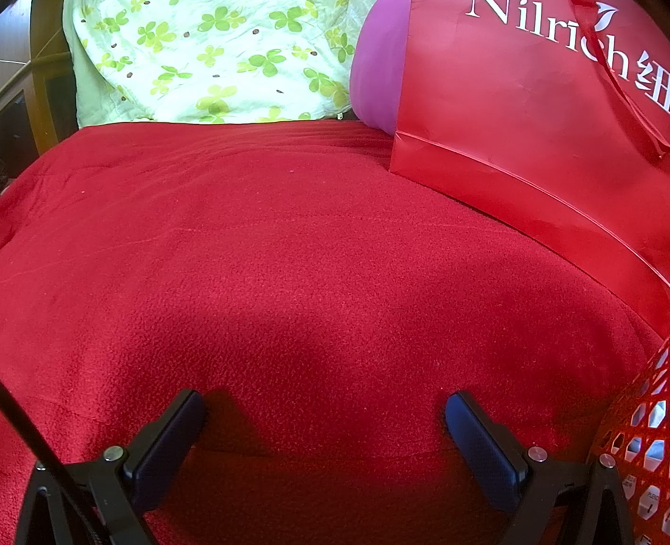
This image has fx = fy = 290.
From the camera's point of view, is point (166, 355) or point (99, 146) farther away?
Answer: Point (99, 146)
how far away is point (217, 151) from the camera in this shot
Answer: 13.3in
What's the camera's distance to point (481, 434)?
Answer: 2.9in
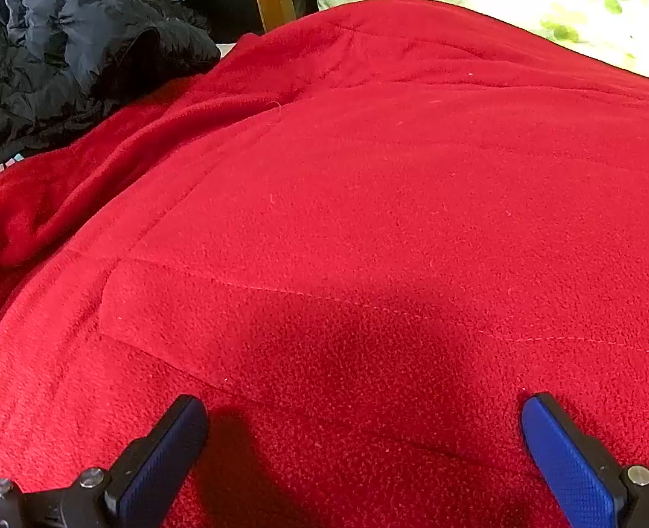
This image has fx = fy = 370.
From the camera's point of view, is point (580, 162) or point (523, 68) farther away?
Answer: Point (523, 68)
how far away is point (563, 258) from the camera in this shot
Answer: 5.3in
What's the camera's distance to point (285, 276)?
Answer: 6.4in
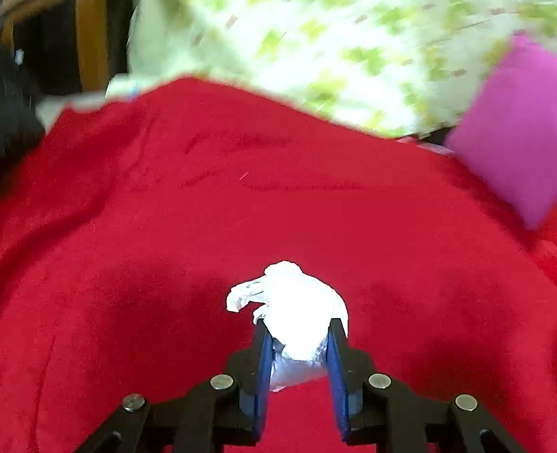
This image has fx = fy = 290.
From the camera's point of view, is point (287, 259) or point (90, 129) farther away?
Answer: Point (90, 129)
how far away is point (341, 52) from the camera in this shot
Answer: 25.8in
What's the camera's distance to point (206, 185)?
Answer: 14.6in
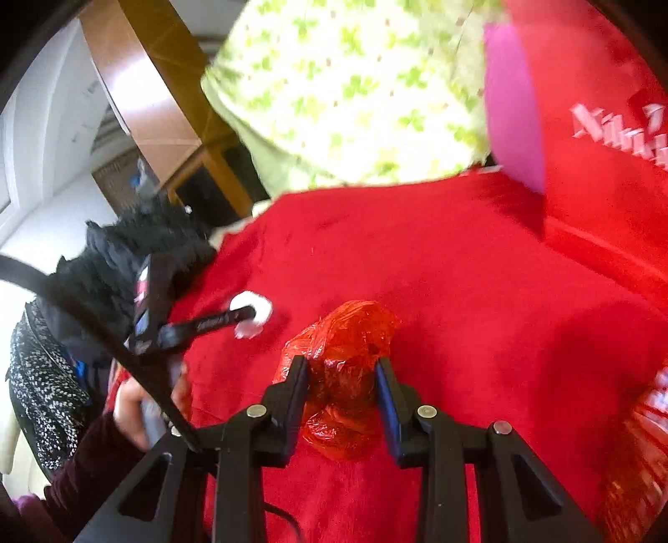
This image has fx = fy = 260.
From the camera's point of view, is point (489, 278) or point (249, 388) farther away?
Answer: Point (249, 388)
how far away is point (357, 247) from the camera in this shot
Answer: 18.8in
What's the camera's distance to point (234, 261)?
Answer: 25.1in
